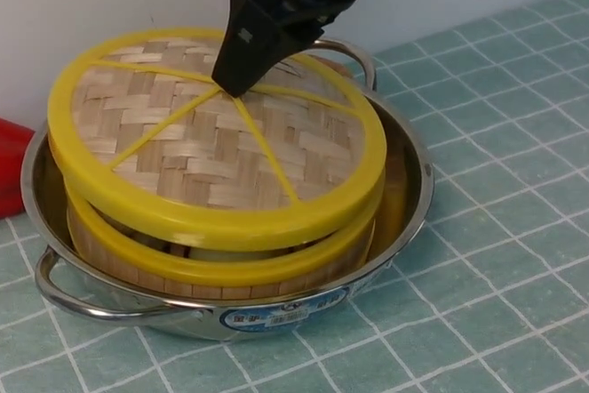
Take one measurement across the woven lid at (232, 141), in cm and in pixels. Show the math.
Real size ≈ 20.7 cm
Edge pixels: (48, 119), (383, 160)
Apparent size = √((383 - 48)² + (160 - 119)²) = 337 px
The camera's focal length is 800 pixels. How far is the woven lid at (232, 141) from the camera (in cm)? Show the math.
Depth = focal length × real size / apparent size = 800 × 20.7 / 337 = 49.1 cm
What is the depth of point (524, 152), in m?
0.673
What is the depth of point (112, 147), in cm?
47.7
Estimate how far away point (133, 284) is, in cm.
48.7
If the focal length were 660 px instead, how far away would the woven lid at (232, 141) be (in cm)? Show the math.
Depth = focal length × real size / apparent size = 660 × 20.7 / 337 = 40.5 cm
